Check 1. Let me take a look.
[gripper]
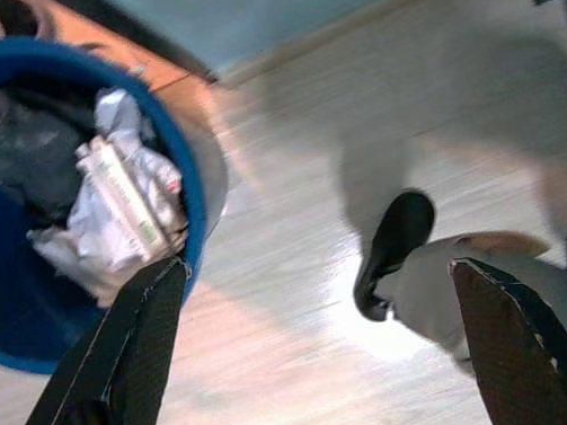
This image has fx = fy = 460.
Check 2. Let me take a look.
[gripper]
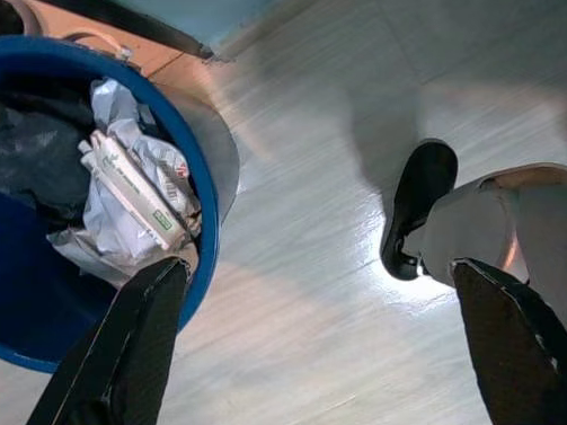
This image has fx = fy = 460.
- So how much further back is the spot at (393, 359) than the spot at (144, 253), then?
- 15.1 centimetres
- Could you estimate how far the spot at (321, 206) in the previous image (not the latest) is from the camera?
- 64.3 centimetres
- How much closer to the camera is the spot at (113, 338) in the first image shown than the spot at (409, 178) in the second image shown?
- 50.6 centimetres
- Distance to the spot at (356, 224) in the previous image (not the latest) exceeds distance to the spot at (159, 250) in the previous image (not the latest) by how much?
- 14.4 centimetres
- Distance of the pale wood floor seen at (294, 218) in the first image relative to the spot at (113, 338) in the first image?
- 57.2 centimetres
